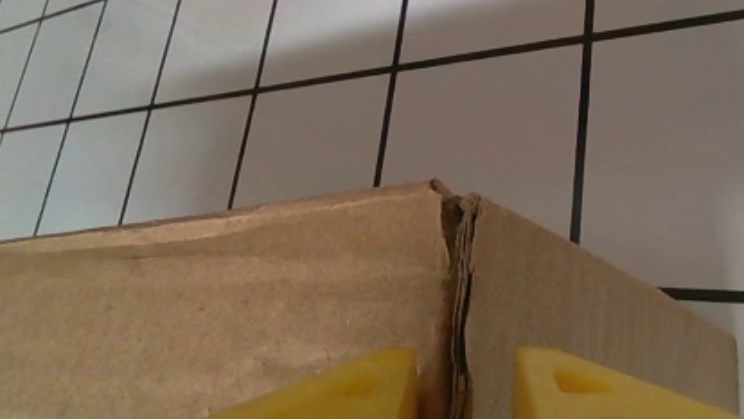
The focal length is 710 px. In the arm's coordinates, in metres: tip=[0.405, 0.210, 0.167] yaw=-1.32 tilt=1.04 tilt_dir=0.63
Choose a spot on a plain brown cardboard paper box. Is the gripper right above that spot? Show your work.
Plain brown cardboard paper box: at (184, 310)
Spot straight below the gripper: (468, 388)
Offset right in the picture ≈ -0.062 m
Offset up in the picture ≈ 0.018 m
Picture right, in the arm's axes = (cos(yaw), sin(yaw)) = (cos(-1.32), sin(-1.32)) = (0.248, -0.969)
Picture up, in the arm's axes = (-sin(yaw), cos(yaw)) = (0.969, 0.248)
Move = offset right · picture right + offset up · picture up = -0.062 · (0.248, -0.969) + 0.018 · (0.969, 0.248) = (0.002, 0.065) m
Goal = tip + move = (0.405, 0.210) + (0.002, 0.065) = (0.407, 0.275) m
Distance to move = √(0.002² + 0.065²) = 0.065 m
Lined up (within 0.02 m)? 0.065 ≥ 0.02, so no
